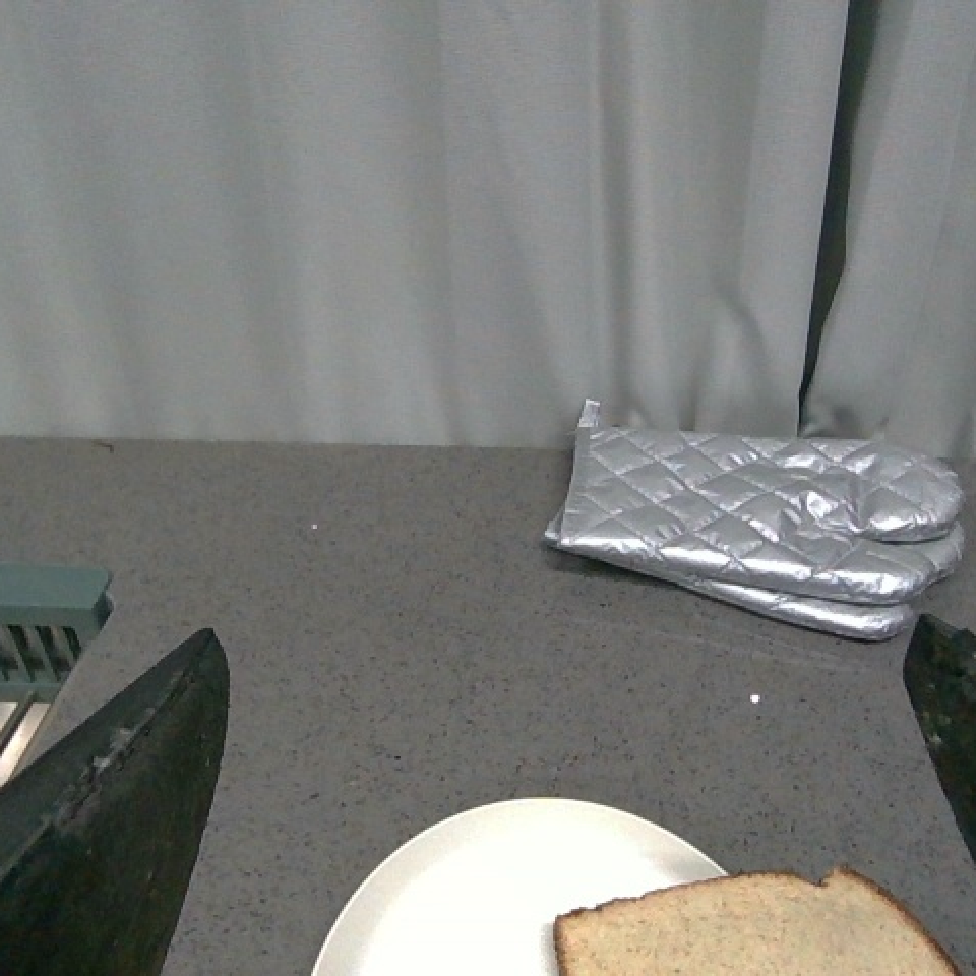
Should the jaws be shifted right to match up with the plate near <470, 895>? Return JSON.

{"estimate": false}

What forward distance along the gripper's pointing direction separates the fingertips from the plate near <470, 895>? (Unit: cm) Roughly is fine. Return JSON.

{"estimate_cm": 13}

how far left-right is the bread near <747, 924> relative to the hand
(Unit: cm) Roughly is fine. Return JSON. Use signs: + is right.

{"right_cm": 9}

